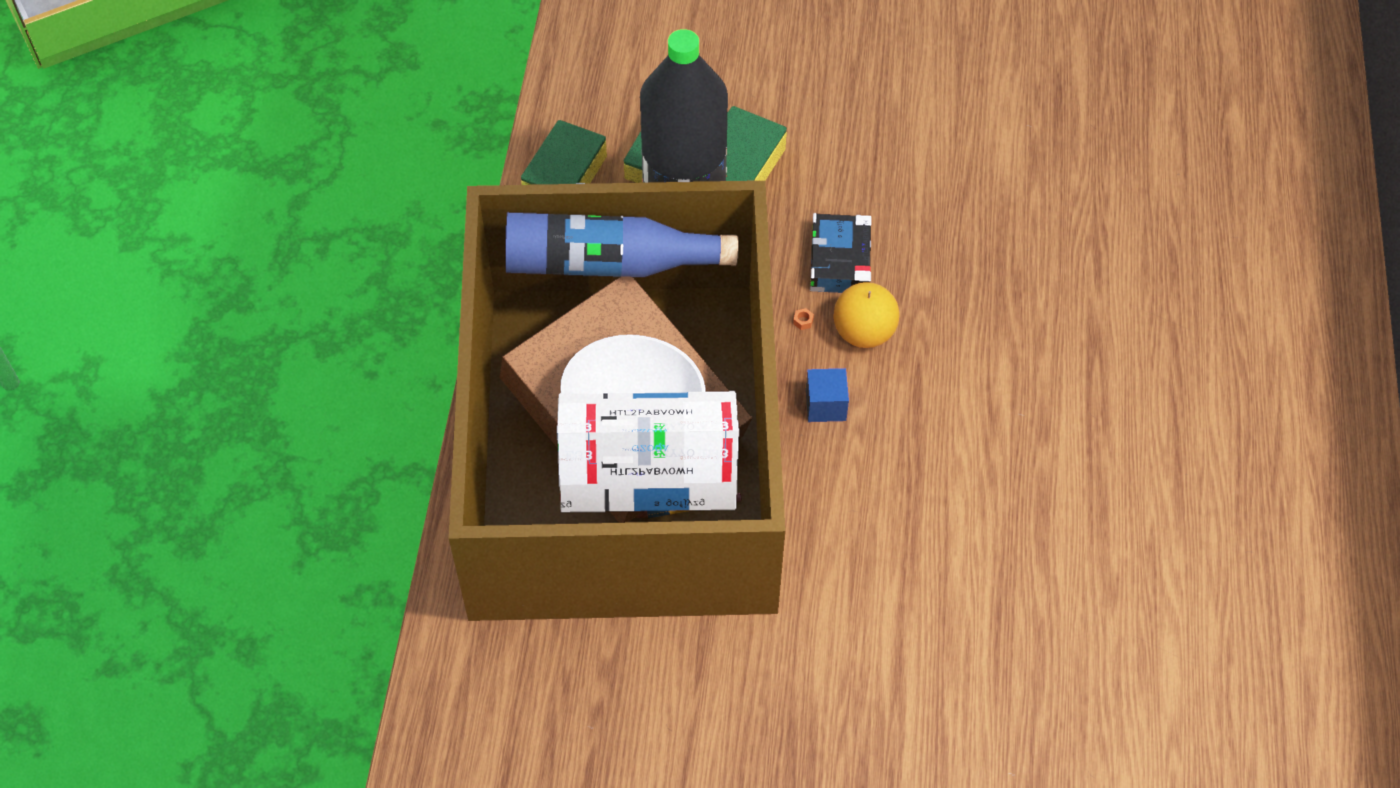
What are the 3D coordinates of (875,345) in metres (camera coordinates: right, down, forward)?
(0.184, -0.051, 1.930)

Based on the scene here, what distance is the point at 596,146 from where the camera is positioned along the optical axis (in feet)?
6.75

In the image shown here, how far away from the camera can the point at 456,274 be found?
3.08 metres

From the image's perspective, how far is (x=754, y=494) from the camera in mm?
1856

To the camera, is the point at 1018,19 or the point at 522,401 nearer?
the point at 522,401

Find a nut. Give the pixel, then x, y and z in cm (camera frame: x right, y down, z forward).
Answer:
[803, 314], at (11.1, -8.5, 197.2)

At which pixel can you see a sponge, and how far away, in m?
(566, 156), 2.049 m

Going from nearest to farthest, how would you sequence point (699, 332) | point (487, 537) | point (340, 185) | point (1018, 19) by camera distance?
point (487, 537)
point (699, 332)
point (1018, 19)
point (340, 185)

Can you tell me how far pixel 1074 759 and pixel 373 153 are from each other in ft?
6.31

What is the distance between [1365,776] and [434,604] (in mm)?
889

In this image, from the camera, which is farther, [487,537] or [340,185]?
[340,185]

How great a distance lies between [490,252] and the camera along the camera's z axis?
6.330 ft

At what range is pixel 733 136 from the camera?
2062 millimetres

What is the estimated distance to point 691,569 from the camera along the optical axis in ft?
5.59

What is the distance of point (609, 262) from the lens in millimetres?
1833

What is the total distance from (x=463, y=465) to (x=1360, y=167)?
109.5 cm

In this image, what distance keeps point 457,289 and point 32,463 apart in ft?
2.37

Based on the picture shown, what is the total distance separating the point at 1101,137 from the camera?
2.11m

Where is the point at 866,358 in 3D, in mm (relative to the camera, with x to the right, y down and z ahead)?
(176, -38, 1948)
